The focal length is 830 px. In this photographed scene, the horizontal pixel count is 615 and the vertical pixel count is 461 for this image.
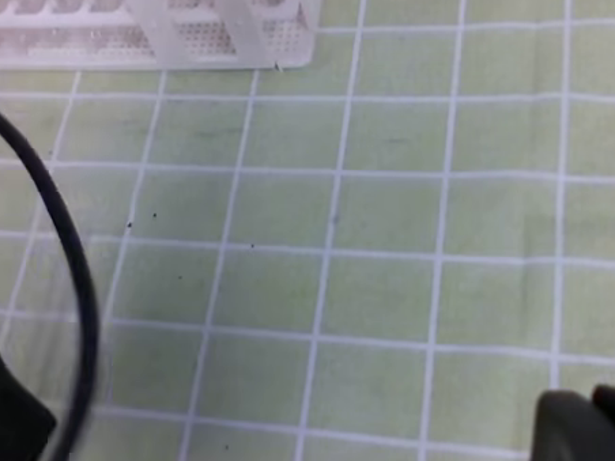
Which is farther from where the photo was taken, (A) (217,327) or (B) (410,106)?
(B) (410,106)

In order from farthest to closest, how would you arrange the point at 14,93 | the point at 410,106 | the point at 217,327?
the point at 14,93 → the point at 410,106 → the point at 217,327

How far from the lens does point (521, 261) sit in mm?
338

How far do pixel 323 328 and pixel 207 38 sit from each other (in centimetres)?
14.8

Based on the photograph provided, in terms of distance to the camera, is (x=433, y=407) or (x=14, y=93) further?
(x=14, y=93)

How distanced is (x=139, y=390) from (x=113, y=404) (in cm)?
1.2

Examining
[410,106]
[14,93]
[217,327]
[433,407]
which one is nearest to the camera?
[433,407]

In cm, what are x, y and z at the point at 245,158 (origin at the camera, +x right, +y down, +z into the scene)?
(-2.9, -3.3, 38.2)

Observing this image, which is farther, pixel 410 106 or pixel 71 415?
pixel 410 106

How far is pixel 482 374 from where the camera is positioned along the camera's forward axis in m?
0.320

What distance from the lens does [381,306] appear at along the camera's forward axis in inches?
13.37

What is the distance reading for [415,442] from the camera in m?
0.313

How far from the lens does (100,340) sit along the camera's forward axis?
0.355 m

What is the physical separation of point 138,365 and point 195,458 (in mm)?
49

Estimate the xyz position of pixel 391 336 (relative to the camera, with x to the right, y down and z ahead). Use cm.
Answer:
(3.4, 4.3, 33.3)

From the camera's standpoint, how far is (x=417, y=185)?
361 mm

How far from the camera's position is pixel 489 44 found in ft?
1.267

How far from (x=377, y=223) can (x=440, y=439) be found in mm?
96

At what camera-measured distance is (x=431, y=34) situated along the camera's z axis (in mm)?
394

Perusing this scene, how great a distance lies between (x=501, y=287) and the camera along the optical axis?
0.335 m

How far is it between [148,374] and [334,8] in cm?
19.8

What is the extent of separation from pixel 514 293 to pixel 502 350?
0.024m

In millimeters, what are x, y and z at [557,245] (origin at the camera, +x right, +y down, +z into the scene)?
(100, 6, 338)
